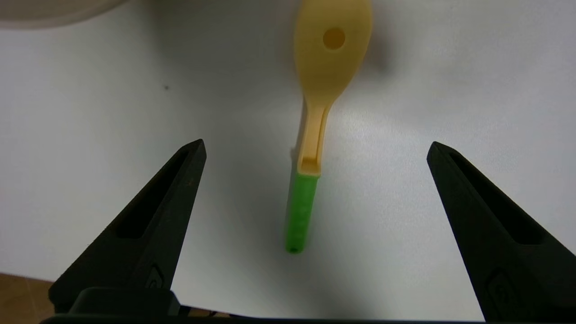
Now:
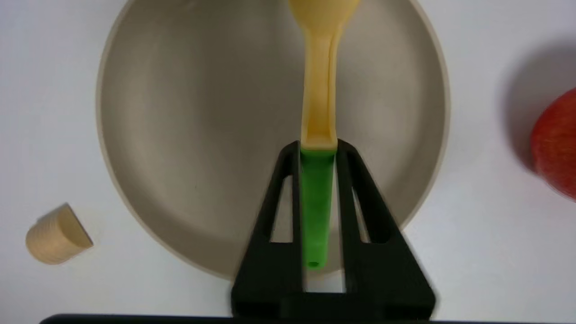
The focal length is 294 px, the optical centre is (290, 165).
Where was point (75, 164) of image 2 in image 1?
out of view
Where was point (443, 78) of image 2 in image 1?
out of view
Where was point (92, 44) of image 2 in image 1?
out of view
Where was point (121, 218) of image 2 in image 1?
out of view
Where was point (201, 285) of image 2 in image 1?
[14, 71]
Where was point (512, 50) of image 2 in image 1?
out of view
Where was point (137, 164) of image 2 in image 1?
out of view
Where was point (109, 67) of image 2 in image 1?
out of view
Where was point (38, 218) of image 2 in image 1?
out of view
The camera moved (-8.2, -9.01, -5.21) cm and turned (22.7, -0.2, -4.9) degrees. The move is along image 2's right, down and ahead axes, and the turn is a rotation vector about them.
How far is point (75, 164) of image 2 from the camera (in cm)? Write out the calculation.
Match in image 1: out of view, so can't triangulate
Estimated depth ≈ 22.0 cm
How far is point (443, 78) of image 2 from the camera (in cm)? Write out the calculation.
Match in image 1: out of view, so can't triangulate
Estimated depth ≈ 17.4 cm
